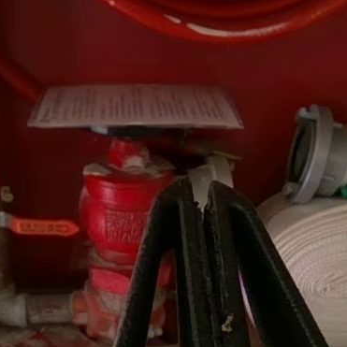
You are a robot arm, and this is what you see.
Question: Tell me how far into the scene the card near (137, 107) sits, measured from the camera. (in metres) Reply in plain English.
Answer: The card near (137, 107) sits 0.595 m from the camera.

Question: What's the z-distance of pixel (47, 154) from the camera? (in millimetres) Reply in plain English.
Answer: The estimated depth of pixel (47, 154) from the camera is 707 mm.

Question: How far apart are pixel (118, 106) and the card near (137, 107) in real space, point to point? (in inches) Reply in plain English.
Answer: Taking depth into account, pixel (118, 106) and the card near (137, 107) are 0.7 in apart.

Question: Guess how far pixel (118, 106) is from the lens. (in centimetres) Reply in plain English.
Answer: Pixel (118, 106) has a depth from the camera of 60.0 cm.

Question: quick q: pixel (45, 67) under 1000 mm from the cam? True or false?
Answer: True.

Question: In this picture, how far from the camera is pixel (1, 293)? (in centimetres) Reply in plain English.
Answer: Pixel (1, 293) lies at roughly 67.9 cm from the camera.

